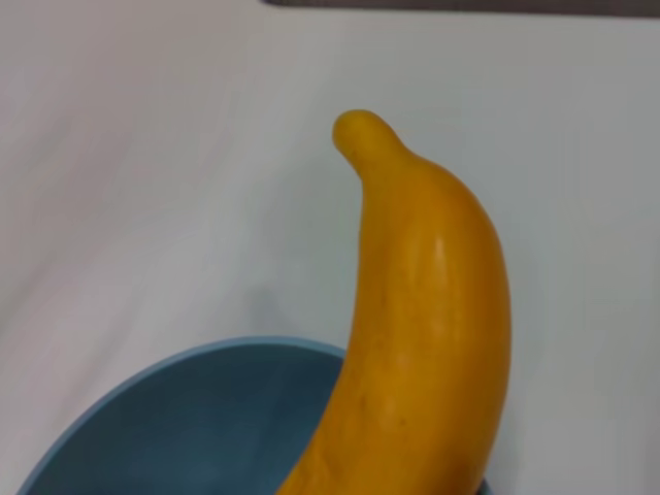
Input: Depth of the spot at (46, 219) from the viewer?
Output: That's 39.6 centimeters.
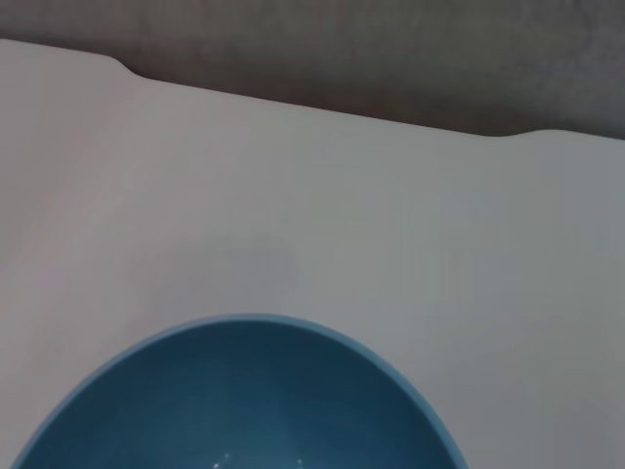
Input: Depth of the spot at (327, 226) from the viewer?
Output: That's 41.0 centimeters.
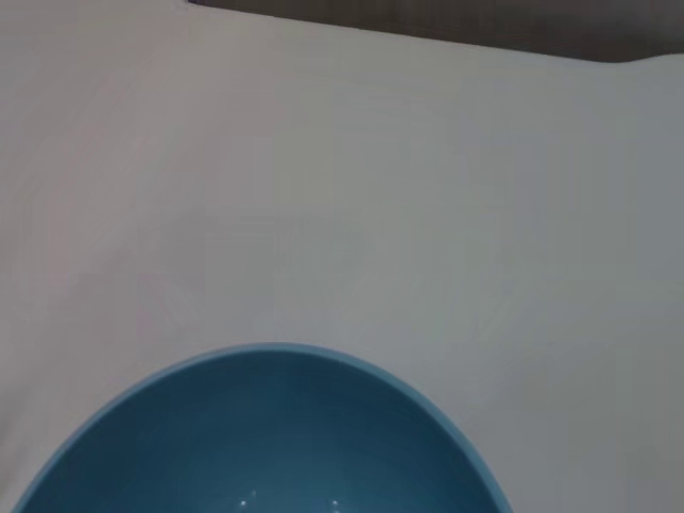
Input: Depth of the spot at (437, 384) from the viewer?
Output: That's 29.3 centimeters.
